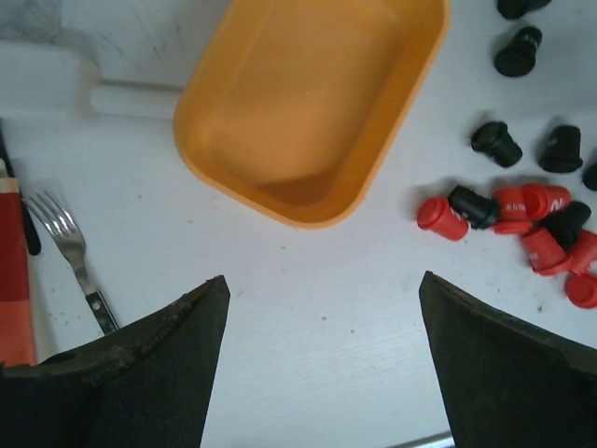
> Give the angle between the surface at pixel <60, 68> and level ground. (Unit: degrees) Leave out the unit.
5
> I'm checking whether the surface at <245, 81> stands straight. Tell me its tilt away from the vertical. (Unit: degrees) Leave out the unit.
88
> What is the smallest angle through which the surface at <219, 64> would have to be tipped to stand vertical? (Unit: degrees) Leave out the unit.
5
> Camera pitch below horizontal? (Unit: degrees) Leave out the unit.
83
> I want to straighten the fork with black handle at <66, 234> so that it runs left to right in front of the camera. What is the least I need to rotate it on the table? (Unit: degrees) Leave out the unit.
60
